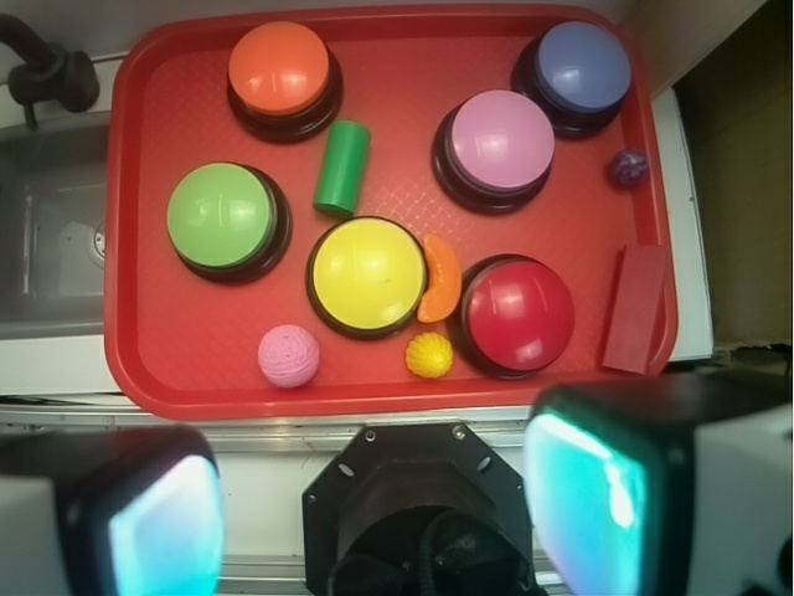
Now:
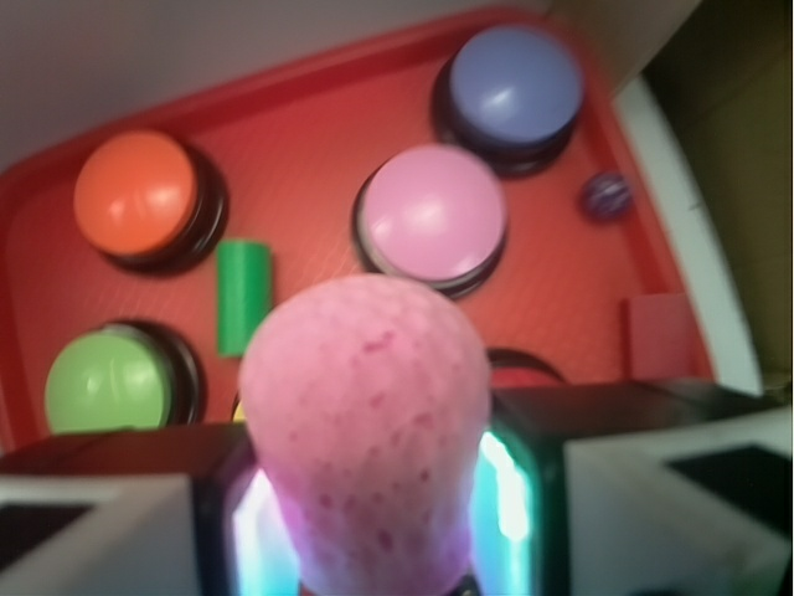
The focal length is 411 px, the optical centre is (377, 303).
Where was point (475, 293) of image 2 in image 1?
[516, 211]
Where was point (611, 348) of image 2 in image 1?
[604, 282]
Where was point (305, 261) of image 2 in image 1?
[391, 158]
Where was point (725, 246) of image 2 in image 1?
[708, 234]
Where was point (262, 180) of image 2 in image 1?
[372, 89]
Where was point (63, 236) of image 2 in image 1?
[200, 91]
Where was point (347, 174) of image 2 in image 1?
[439, 102]
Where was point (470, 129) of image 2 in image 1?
[542, 90]
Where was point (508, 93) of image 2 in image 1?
[577, 71]
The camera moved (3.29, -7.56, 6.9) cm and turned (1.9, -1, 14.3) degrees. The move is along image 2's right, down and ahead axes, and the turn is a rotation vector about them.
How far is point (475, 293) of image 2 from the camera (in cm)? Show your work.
In image 1: (516, 211)
Lens distortion: small
Corrected for the turn = (516, 211) rotated by (-1.9, 1, -14.3) degrees = (497, 192)
Parallax in y = 192 - 293 = -101 px
Pixels from centre = 192 - 303 = -111 px
Depth = (focal length * move down - pixels from centre * move ahead) / parallax = (411 * (-7.56) - (-111) * 6.9) / (-101) = (-3107.16 - (-765.9)) / (-101) = -2341.26 / (-101) = 23.2 cm
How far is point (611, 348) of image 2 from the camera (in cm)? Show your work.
In image 1: (604, 282)
Lens distortion: small
Corrected for the turn = (604, 282) rotated by (-1.9, 1, -14.3) degrees = (602, 239)
Parallax in y = 239 - 348 = -109 px
Pixels from centre = 239 - 303 = -64 px
Depth = (focal length * move down - pixels from centre * move ahead) / parallax = (411 * (-7.56) - (-64) * 6.9) / (-109) = (-3107.16 - (-441.6)) / (-109) = -2665.56 / (-109) = 24.5 cm
